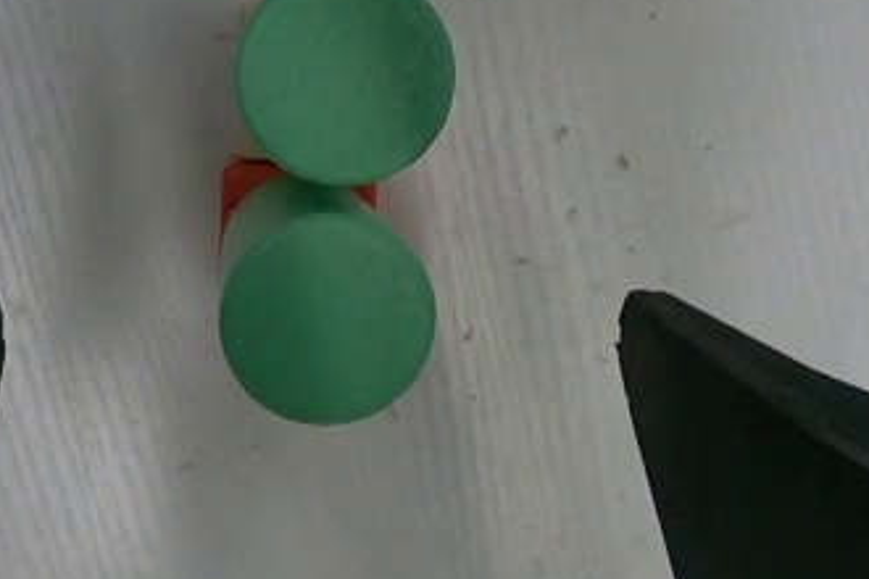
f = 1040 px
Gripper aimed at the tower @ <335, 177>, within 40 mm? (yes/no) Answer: yes
